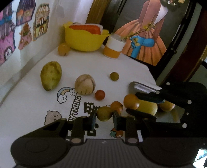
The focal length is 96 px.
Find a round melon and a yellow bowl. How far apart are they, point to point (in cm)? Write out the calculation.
Round melon: at (85, 86), depth ~ 20.1 cm
Yellow bowl: at (84, 41), depth ~ 31.9 cm
Gap across the image ~ 17.6 cm
Depth gap = 31.9 - 20.1 = 11.8 cm
Total distance = sqrt(gap across the image**2 + depth gap**2) = sqrt(17.6**2 + 11.8**2) = 21.2 cm
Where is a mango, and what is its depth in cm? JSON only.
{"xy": [51, 75], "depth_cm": 17.4}
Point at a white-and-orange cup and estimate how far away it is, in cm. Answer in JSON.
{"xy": [113, 49], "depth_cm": 39.2}
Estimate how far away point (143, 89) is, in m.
0.322
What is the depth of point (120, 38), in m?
0.375
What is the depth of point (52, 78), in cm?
17.7
